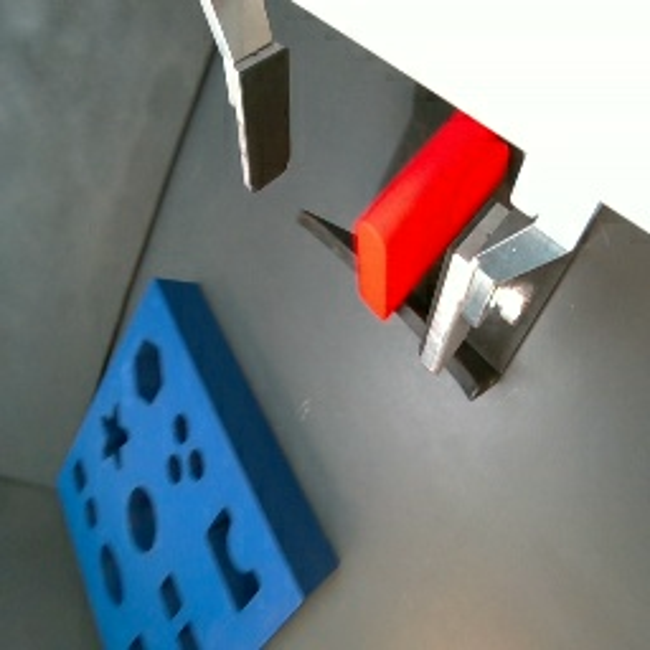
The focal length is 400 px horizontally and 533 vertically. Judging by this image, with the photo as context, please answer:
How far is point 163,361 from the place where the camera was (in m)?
0.331

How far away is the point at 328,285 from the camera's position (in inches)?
12.04

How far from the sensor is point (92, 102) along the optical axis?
366 millimetres

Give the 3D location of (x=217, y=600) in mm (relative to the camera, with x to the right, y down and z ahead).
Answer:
(-75, 153, 295)

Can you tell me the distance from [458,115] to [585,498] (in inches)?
6.68

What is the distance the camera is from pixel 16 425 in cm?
46.3

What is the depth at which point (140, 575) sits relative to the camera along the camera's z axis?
34.4 centimetres

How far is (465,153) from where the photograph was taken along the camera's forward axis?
0.184 metres

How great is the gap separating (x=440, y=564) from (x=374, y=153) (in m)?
0.216

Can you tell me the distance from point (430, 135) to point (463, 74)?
20.0cm

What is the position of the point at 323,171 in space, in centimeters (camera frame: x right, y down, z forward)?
(0.5, -9.1, 30.9)

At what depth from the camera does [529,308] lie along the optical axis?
0.226 meters

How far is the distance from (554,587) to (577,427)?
7.0 cm

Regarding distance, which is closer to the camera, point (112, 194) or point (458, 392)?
point (458, 392)

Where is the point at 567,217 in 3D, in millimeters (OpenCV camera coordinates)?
(53, -18, 84)

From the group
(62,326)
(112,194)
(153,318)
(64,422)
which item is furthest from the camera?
(64,422)

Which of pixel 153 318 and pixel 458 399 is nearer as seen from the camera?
pixel 458 399

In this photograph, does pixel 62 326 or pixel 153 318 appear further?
pixel 62 326

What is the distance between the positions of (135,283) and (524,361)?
382 mm

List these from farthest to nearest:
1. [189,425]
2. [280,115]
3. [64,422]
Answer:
1. [64,422]
2. [189,425]
3. [280,115]

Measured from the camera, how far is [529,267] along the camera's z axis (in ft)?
0.305

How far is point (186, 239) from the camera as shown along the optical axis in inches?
15.44

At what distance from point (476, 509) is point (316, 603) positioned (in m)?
0.140
